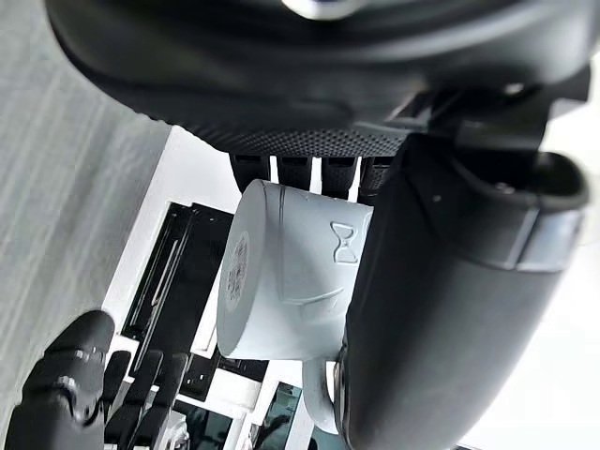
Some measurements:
### How much more remote from the camera is the cup @ (x=286, y=272) than the spot at (x=229, y=14)? Answer in a sentence.
The front-to-back separation from the spot at (x=229, y=14) back to the cup @ (x=286, y=272) is 5cm.

### Looking at this photo, what's the depth of the spot at (x=427, y=65)? Answer in a sentence.
The spot at (x=427, y=65) has a depth from the camera of 4cm.

### how far between the spot at (x=229, y=14) and the cup @ (x=286, y=272)
Answer in a sentence.
From the spot at (x=229, y=14) to the cup @ (x=286, y=272) it is 6cm.

### Taking 3cm as the threshold, is the spot at (x=394, y=426) beyond it from the camera? True or false?
True.

### what depth is the spot at (x=197, y=322) at
Answer in a sentence.
In this image, the depth of the spot at (x=197, y=322) is roughly 82cm.

### Camera distance of the spot at (x=431, y=94)? Answer in a sentence.
From the lens, the spot at (x=431, y=94) is about 5cm away.

### How far is it from the spot at (x=427, y=65) over to the spot at (x=197, y=322)? Answer in a sentence.
Between the spot at (x=427, y=65) and the spot at (x=197, y=322), the distance is 90cm.

